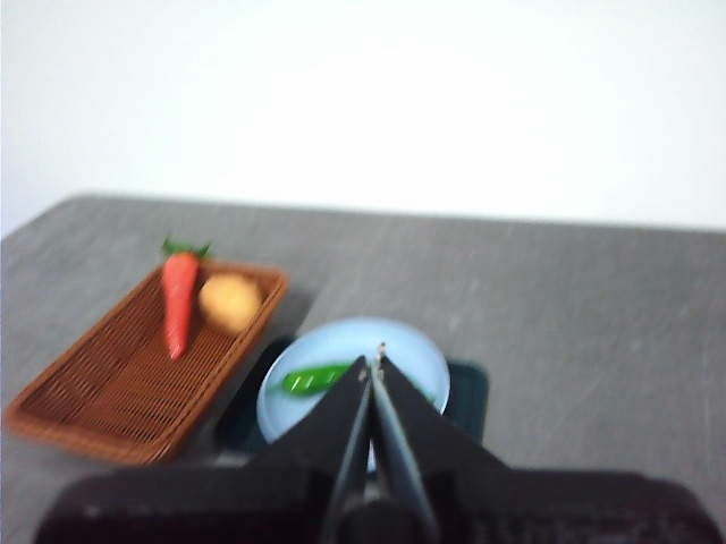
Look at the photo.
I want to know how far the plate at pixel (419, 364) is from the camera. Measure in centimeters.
56.7cm
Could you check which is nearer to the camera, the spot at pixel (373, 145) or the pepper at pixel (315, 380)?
The pepper at pixel (315, 380)
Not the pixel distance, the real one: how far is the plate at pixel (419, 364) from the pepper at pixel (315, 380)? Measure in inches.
4.5in
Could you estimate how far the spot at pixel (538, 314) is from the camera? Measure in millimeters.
647mm
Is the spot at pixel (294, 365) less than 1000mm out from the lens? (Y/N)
Y
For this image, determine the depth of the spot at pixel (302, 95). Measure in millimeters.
814mm
